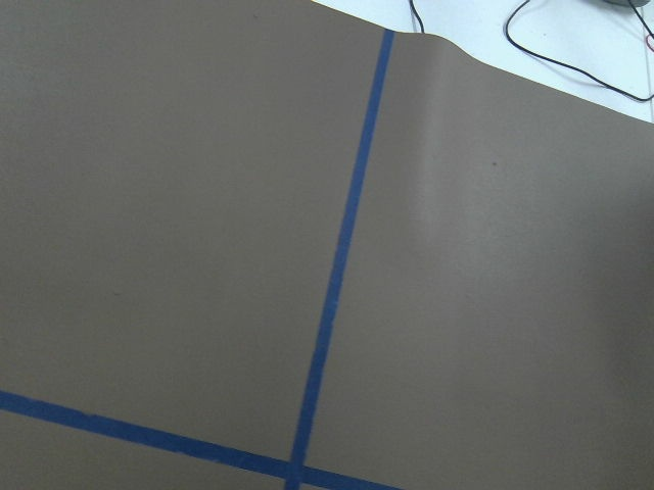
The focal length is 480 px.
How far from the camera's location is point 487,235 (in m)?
0.401

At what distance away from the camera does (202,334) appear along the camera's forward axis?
0.321 m

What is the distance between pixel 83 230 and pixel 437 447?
0.288 metres

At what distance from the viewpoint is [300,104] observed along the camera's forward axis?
0.409 meters

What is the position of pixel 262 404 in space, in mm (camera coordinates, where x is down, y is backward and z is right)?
(103, -313, -43)

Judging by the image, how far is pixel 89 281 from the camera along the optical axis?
31.8 cm

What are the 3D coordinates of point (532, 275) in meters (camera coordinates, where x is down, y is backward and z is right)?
(0.023, -0.396, 0.171)

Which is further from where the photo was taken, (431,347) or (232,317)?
(431,347)

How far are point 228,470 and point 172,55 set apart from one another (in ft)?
1.064

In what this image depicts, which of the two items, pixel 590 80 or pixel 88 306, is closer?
pixel 88 306

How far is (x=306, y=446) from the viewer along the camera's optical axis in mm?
309

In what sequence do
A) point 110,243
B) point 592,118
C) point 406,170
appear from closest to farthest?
point 110,243, point 406,170, point 592,118

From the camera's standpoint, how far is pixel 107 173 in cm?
34.8

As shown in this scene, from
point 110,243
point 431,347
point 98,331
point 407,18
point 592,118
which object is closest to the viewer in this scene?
point 98,331

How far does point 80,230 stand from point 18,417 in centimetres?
12.3

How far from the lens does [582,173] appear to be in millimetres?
450

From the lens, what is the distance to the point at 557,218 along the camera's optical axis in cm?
42.3

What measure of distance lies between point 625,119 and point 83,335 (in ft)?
1.755

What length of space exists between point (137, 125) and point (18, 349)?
0.180 metres

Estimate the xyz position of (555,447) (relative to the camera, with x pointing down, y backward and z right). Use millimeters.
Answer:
(146, -345, 166)

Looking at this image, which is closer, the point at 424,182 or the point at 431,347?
the point at 431,347

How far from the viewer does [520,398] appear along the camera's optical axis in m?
0.354

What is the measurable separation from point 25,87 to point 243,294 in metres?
0.231
